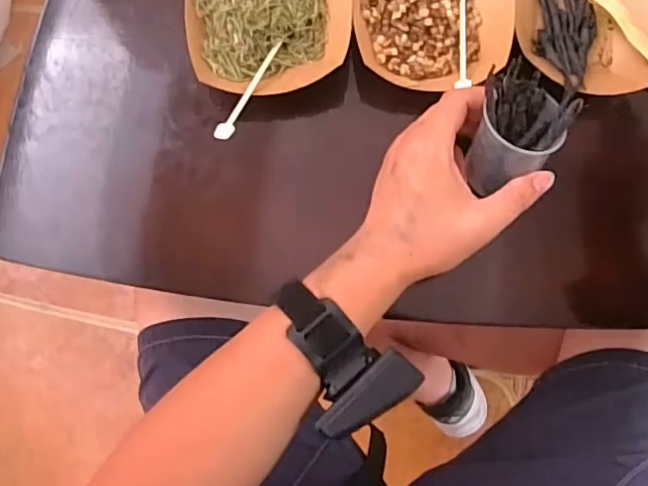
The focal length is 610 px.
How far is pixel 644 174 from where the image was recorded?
46.3 cm

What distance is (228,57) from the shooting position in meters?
0.416

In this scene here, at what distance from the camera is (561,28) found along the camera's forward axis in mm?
429

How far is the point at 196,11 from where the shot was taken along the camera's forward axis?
0.418 metres

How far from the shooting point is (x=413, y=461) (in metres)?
0.870

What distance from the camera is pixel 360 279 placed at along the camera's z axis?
37.1 centimetres

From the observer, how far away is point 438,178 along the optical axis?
1.176 feet

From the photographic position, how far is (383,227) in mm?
377
